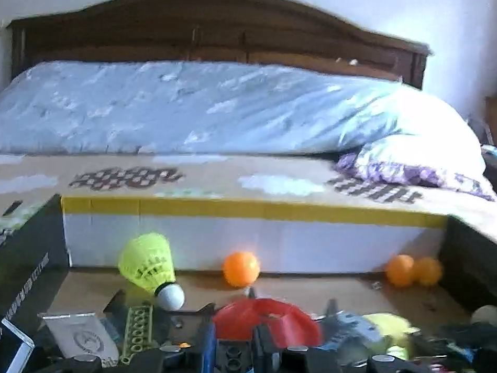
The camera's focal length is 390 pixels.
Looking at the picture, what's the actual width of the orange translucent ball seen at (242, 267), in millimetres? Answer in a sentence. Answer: The true width of the orange translucent ball seen at (242, 267) is 42 mm.
